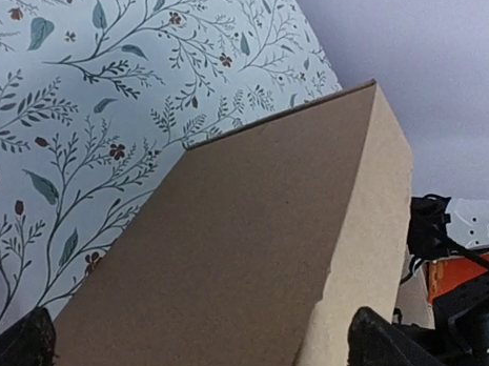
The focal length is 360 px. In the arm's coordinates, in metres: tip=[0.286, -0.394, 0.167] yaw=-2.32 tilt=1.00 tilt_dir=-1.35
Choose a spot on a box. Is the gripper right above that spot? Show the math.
Box: at (223, 300)
Spot straight below the gripper: (36, 287)
Offset right in the picture: about 0.037 m
Offset up in the picture: about 0.006 m, ignoring height (the point only appears below the landing spot because of the viewpoint)
Picture right, in the arm's axes = (cos(yaw), sin(yaw)) = (cos(-2.32), sin(-2.32)) = (-0.681, -0.732)
Picture up, in the arm's axes = (-sin(yaw), cos(yaw)) = (0.732, -0.681)
Move = offset right * picture right + offset up * picture up = 0.037 * (-0.681, -0.732) + 0.006 * (0.732, -0.681) = (-0.021, -0.031) m
Goal = tip + move = (0.286, -0.394) + (-0.021, -0.031) = (0.265, -0.425) m
Length of the move = sqrt((-0.021)^2 + (-0.031)^2) = 0.037 m
Lined up (within 0.02 m)? 0.037 >= 0.02, so no
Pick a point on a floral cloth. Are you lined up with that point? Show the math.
Floral cloth: at (58, 43)
Spot straight below the gripper: (36, 287)
Offset right in the picture: about -0.010 m, ignoring height (the point only appears right of the landing spot because of the viewpoint)
Offset up in the picture: about 0.184 m
Picture right, in the arm's axes = (cos(yaw), sin(yaw)) = (cos(-2.32), sin(-2.32)) = (-0.681, -0.732)
Picture up, in the arm's axes = (-sin(yaw), cos(yaw)) = (0.732, -0.681)
Move = offset right * picture right + offset up * picture up = -0.010 * (-0.681, -0.732) + 0.184 * (0.732, -0.681) = (0.141, -0.118) m
Goal = tip + move = (0.286, -0.394) + (0.141, -0.118) = (0.427, -0.512) m
Length of the move = sqrt(0.141^2 + (-0.118)^2) = 0.184 m
Lined up (within 0.02 m)? 0.184 >= 0.02, so no
